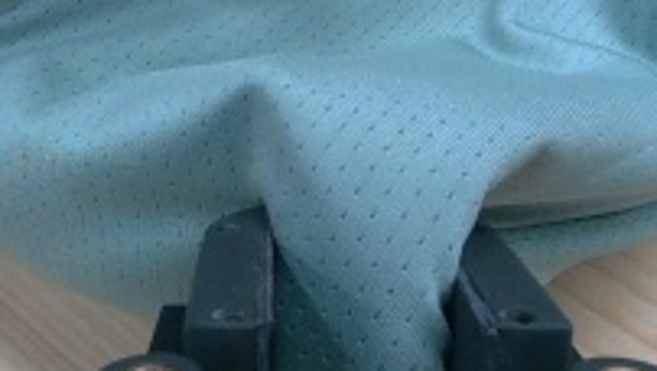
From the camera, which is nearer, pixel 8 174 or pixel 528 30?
pixel 8 174

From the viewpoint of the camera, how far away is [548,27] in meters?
0.127

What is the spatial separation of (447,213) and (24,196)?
5.9cm

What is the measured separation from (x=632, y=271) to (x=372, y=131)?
0.116 m

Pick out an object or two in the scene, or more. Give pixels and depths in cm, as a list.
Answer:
- cloth (362, 144): 8.9 cm

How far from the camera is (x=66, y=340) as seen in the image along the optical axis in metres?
0.155

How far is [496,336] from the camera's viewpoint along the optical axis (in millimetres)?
72

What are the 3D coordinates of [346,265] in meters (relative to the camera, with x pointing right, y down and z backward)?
(0.002, 0.010, -0.085)

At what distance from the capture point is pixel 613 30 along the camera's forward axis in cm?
13.1

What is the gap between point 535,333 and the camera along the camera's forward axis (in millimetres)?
72

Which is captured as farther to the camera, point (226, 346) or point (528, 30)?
point (528, 30)

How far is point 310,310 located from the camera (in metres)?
0.088

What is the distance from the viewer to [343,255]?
0.085 metres

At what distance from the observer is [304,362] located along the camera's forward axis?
3.48 inches

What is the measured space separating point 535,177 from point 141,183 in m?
0.054

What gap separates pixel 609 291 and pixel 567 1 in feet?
0.254

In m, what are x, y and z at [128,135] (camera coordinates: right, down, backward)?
(-0.027, -0.007, -0.094)

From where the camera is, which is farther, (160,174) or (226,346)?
(160,174)
